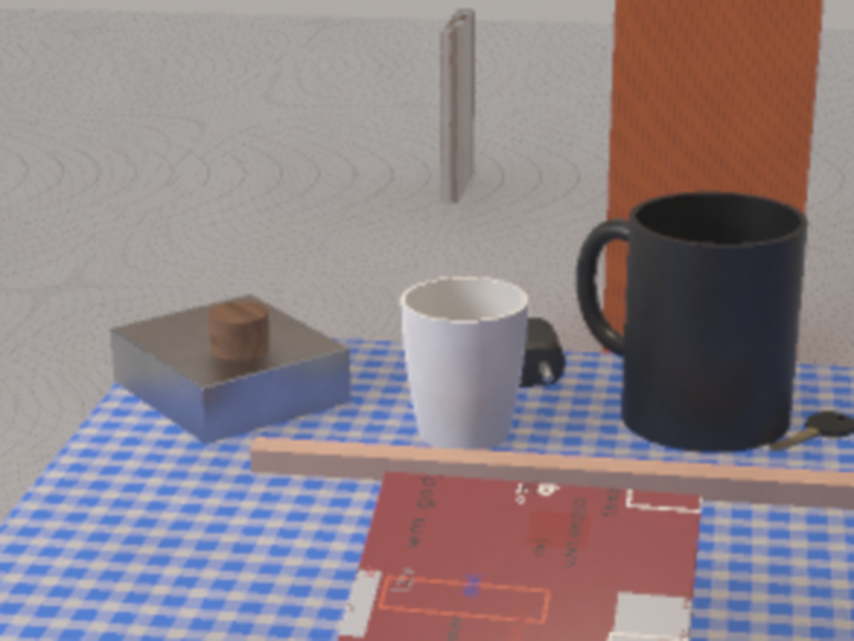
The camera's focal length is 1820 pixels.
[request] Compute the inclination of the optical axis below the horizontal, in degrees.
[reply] About 21°
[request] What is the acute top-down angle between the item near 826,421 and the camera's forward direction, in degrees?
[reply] About 52°
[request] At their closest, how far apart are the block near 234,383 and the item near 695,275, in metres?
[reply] About 0.111 m
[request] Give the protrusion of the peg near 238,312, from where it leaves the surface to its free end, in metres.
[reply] About 0.018 m
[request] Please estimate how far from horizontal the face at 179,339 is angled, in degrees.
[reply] About 0°
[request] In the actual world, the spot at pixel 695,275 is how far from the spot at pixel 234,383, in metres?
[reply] About 0.209 m
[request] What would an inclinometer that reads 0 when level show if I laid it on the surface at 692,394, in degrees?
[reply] About 90°
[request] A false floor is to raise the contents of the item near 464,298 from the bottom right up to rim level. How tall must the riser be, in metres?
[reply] About 0.061 m
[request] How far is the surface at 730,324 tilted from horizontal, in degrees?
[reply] About 90°
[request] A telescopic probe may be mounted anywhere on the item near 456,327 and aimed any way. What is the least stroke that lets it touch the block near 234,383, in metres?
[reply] About 0.038 m
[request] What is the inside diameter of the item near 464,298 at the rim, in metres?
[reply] About 0.053 m
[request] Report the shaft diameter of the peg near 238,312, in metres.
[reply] About 0.028 m
